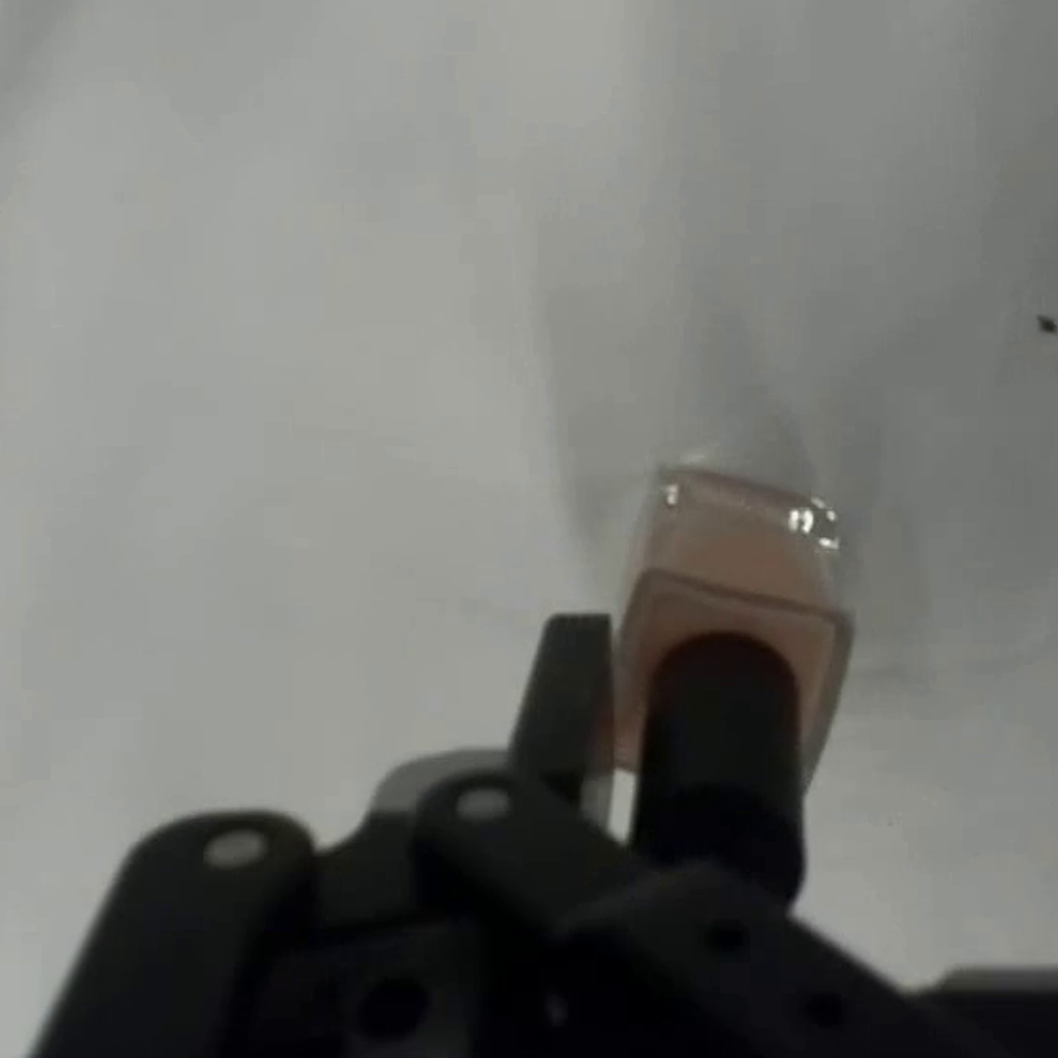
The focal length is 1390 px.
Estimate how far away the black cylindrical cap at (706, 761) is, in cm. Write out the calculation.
Physical size ≈ 1.6 cm
Endpoints: (643, 755), (799, 772)
Size in pixels = √((799 − 643)² + (772 − 755)²) = 157 px
Depth = focal length × physical size ÷ size in pixels = 1390 × 1.6 ÷ 157 = 14.2 cm
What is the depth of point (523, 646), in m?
0.212
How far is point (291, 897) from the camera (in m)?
0.101
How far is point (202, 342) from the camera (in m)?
0.198
